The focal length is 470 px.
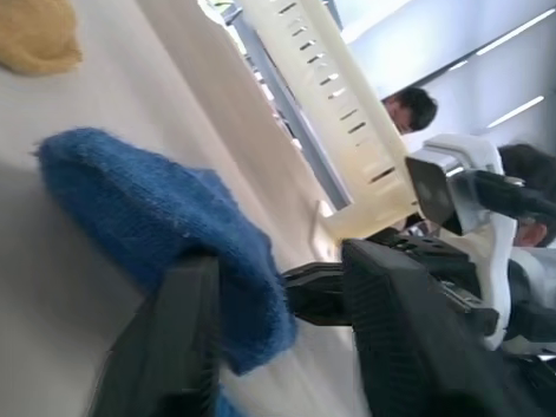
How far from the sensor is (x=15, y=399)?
84 millimetres

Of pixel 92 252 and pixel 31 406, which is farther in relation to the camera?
pixel 92 252

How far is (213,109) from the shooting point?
36.1cm

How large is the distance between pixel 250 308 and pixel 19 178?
7.0cm

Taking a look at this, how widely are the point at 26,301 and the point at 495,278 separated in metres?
0.212

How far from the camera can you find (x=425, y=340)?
0.064 metres

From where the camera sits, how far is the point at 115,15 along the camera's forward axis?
25.8 cm

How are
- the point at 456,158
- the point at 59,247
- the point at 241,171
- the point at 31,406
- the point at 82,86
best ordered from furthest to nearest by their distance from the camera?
the point at 241,171
the point at 456,158
the point at 82,86
the point at 59,247
the point at 31,406

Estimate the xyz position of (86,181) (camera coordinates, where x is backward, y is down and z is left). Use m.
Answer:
(-0.103, -0.006, 0.043)

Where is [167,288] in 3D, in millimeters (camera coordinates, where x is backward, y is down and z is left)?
(-73, 13, 18)

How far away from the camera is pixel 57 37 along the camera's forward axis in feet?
0.543

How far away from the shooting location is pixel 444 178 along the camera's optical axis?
22.6 cm

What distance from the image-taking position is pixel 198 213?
101 millimetres

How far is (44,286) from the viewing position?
0.351 ft

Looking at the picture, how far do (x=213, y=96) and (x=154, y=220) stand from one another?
0.297 m

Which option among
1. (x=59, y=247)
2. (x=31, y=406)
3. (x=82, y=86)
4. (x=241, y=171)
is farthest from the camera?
(x=241, y=171)

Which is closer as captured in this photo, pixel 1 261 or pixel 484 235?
pixel 1 261

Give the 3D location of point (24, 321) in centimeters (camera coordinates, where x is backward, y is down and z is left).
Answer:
(-9.6, 2.5, 5.5)

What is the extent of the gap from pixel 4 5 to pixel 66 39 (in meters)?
0.027

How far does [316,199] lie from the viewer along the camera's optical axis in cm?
50.7

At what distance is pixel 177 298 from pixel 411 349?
0.114 feet

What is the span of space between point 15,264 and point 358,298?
77mm
